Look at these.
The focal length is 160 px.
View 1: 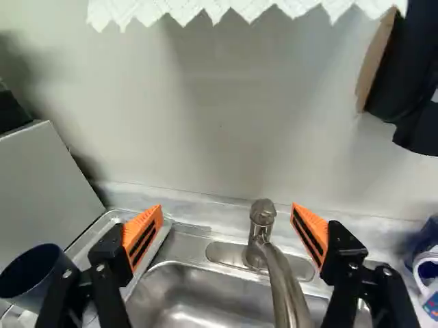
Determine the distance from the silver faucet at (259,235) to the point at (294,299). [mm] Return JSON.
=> {"estimate_mm": 143}
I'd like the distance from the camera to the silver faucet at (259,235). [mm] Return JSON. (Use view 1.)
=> {"estimate_mm": 311}
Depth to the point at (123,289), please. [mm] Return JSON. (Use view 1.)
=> {"estimate_mm": 345}
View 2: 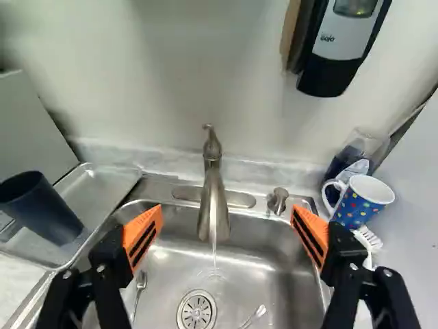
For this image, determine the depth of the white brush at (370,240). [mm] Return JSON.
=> {"estimate_mm": 353}
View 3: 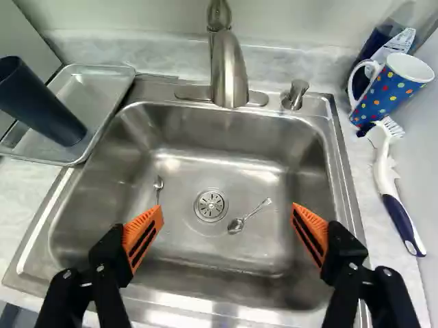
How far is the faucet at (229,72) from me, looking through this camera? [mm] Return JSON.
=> {"estimate_mm": 193}
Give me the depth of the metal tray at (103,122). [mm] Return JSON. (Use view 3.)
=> {"estimate_mm": 388}
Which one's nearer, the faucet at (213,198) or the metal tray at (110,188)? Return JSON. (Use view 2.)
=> {"estimate": "faucet"}
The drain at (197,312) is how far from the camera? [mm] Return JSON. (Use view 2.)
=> {"estimate_mm": 455}
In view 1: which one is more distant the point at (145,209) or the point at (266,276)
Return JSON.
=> {"estimate": "point at (145,209)"}
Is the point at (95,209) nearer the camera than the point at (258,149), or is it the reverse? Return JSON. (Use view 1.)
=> {"estimate": "point at (258,149)"}
